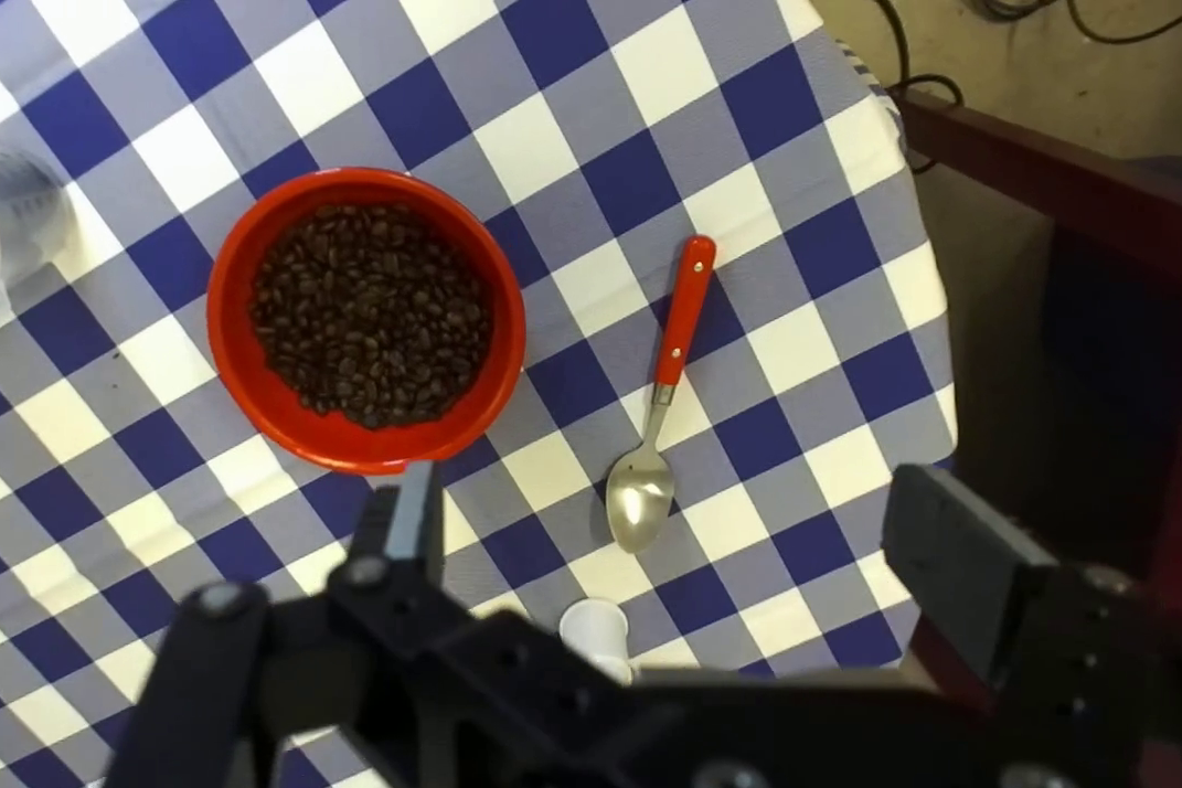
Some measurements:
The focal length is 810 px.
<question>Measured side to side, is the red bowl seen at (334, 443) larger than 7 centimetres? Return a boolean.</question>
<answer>true</answer>
